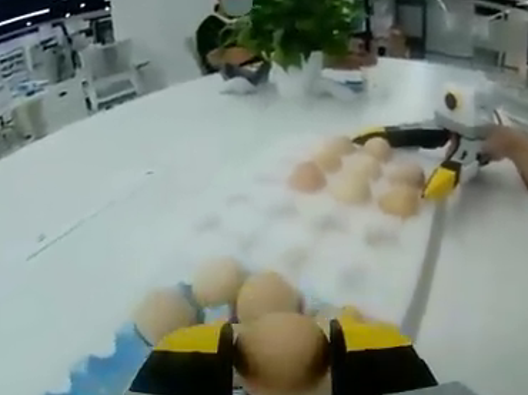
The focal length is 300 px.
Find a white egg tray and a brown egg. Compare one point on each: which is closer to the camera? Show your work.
White egg tray: pixel (346, 254), depth ≈ 24.2 cm
Brown egg: pixel (267, 293), depth ≈ 18.7 cm
Comparison: 18.7 < 24.2
Closer: brown egg
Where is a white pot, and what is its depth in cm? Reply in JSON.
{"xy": [296, 81], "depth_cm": 80.1}
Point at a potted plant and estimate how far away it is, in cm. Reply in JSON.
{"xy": [298, 22], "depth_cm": 65.7}
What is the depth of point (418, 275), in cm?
21.2
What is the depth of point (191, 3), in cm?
303.9
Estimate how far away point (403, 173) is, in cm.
32.1
